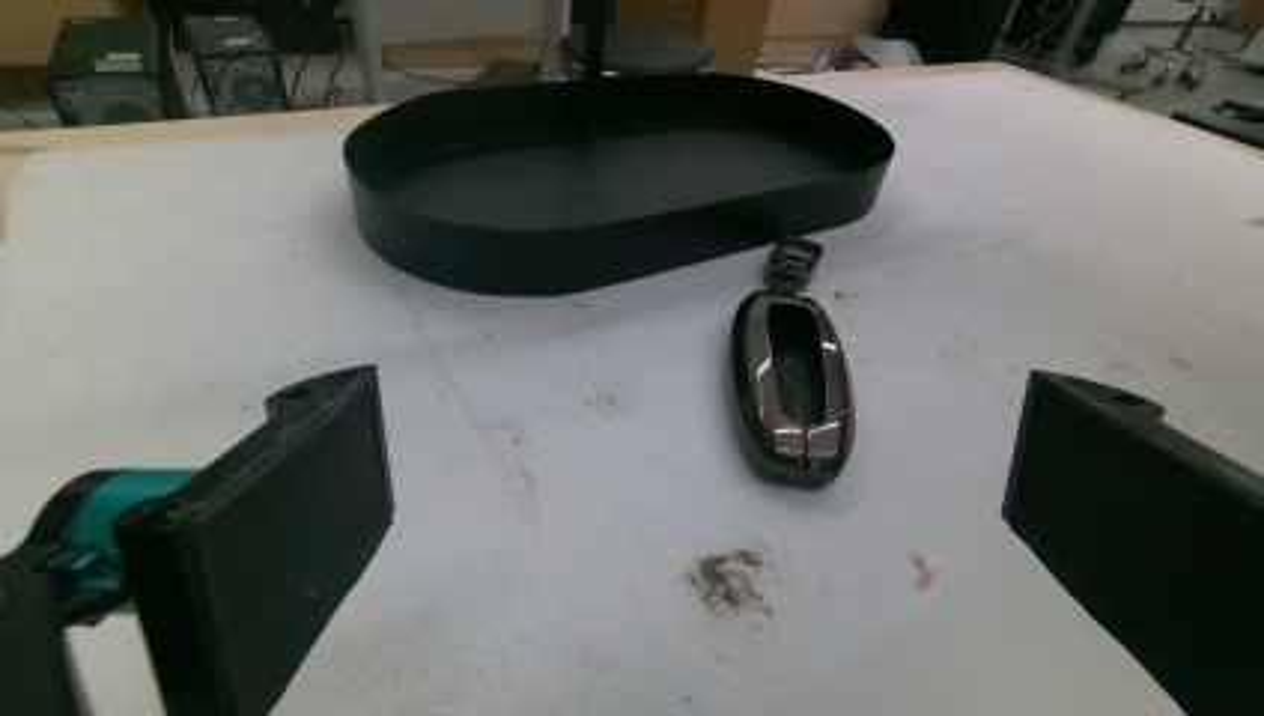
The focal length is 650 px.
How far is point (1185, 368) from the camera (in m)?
0.274
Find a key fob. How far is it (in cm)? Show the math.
Position in the image: (791, 383)
Edge pixels: (738, 396), (847, 383)
Size in the image = sqrt((847 - 738)^2 + (396 - 383)^2) = 110 px
Actual size ≈ 3.8 cm
Depth = focal length * actual size / size in the image = 650 * 3.8 / 110 = 22.5 cm
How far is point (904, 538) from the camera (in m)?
0.190
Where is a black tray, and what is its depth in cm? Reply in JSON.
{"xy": [541, 189], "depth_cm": 33.4}
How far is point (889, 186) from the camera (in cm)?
39.5
